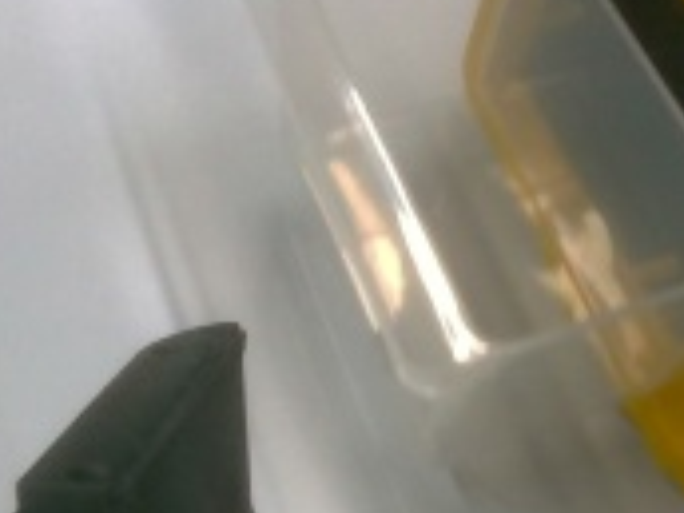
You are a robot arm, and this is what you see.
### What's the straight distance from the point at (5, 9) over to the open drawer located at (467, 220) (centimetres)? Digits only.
17

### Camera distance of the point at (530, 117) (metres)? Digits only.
0.25

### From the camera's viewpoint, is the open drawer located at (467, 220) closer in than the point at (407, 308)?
no

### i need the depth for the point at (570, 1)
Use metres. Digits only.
0.21

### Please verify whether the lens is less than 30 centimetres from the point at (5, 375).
yes

